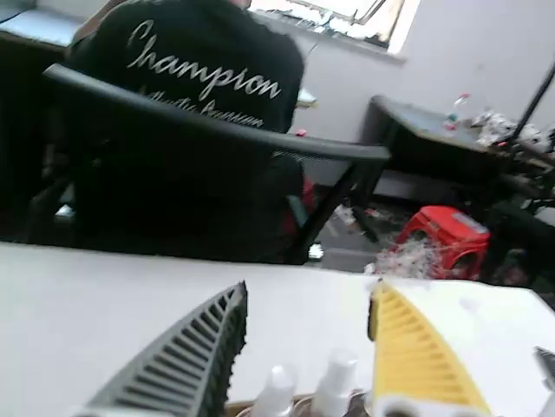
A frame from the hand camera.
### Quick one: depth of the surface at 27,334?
about 14.4 in

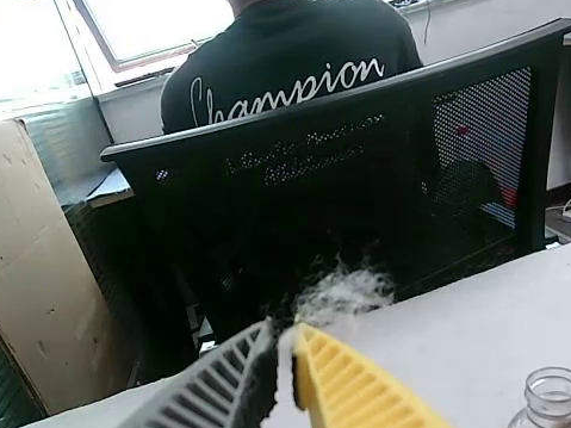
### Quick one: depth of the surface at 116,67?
about 85.9 in

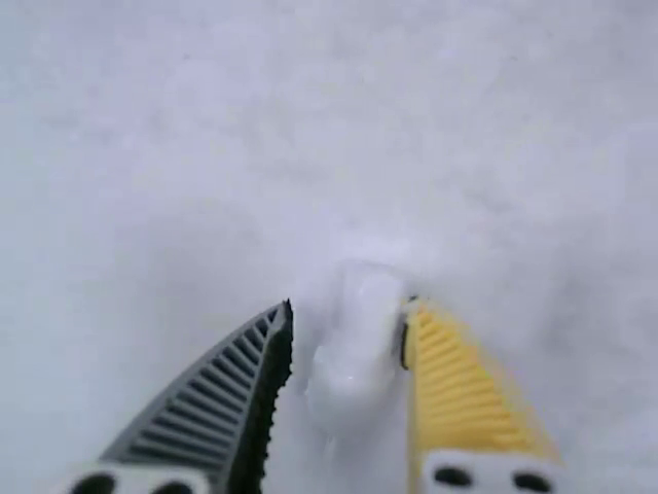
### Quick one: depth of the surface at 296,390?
about 5.4 in

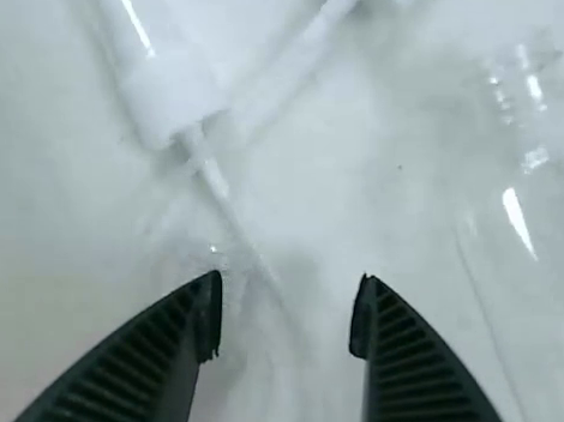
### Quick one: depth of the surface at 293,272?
about 6.5 in

